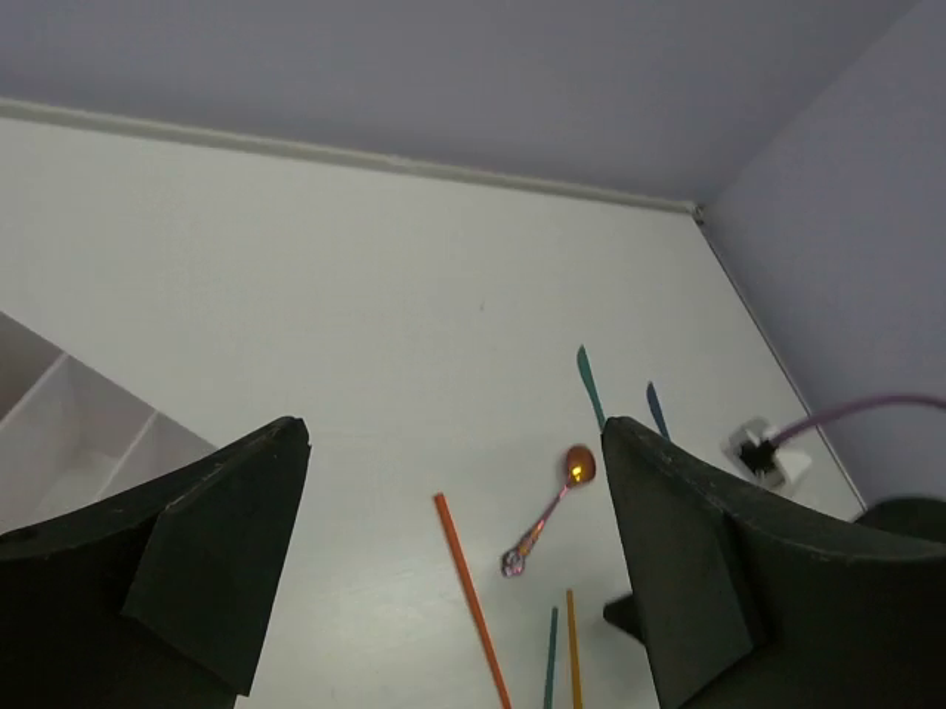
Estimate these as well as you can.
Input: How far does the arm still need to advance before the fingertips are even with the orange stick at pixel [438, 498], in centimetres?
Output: ~13.0 cm
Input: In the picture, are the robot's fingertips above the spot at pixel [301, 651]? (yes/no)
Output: Yes
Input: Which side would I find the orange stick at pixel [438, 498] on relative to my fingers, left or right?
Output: Left
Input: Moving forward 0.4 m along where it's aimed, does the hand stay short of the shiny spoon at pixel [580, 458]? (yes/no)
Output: No
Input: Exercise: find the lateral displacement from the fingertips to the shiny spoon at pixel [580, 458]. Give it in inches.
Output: 4.1 in to the right
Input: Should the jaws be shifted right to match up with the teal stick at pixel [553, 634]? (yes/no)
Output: Yes
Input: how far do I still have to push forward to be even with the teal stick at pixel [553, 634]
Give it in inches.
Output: ~1.5 in
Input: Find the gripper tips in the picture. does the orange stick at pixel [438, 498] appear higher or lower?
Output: Lower
